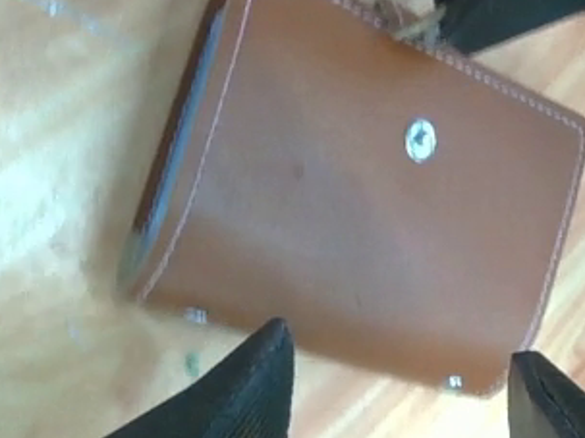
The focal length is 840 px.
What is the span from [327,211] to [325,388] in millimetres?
51

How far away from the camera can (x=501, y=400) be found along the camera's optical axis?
23.8 cm

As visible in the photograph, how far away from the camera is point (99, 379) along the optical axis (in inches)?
7.06

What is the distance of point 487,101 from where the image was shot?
7.93 inches

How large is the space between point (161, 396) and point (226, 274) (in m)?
0.033

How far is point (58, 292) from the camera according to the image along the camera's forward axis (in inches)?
6.92

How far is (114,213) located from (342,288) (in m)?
0.051

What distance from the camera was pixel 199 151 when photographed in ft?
0.556

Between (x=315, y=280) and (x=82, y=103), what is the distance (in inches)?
2.38

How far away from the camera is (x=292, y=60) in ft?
0.582

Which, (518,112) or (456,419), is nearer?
(518,112)

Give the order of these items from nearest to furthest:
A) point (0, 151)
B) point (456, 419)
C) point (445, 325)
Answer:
1. point (0, 151)
2. point (445, 325)
3. point (456, 419)

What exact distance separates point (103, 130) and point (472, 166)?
0.278 feet

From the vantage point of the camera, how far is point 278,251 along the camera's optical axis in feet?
0.586

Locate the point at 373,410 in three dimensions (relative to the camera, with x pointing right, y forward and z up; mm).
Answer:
(22, 215, -50)

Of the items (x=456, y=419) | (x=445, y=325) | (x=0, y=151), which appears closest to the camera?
(x=0, y=151)

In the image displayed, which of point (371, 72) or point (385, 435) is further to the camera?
point (385, 435)

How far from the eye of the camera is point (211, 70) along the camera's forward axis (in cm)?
17.1

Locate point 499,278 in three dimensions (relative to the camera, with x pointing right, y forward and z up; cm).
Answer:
(5.2, 20.5, -1.5)

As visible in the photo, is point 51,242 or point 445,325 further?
point 445,325

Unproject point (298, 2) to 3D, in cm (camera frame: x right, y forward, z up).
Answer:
(0.2, 17.7, 4.5)

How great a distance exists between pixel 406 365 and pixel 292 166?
5.9cm

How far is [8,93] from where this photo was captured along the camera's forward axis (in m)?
0.171
